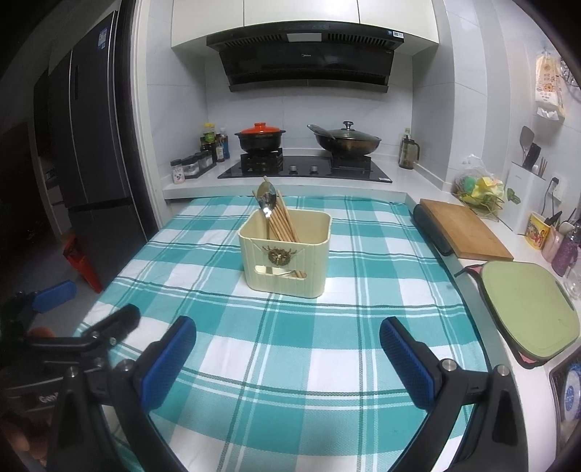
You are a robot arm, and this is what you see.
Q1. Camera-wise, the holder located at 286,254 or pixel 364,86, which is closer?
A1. The holder located at 286,254.

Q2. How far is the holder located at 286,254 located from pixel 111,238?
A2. 120.6 centimetres.

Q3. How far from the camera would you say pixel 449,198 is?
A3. 70.3 centimetres.

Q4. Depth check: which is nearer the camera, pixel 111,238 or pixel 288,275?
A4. Pixel 288,275.

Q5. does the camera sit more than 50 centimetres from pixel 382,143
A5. Yep.

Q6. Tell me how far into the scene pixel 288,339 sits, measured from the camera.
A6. 34.3 centimetres.

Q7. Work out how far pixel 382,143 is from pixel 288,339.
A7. 124.8 centimetres.

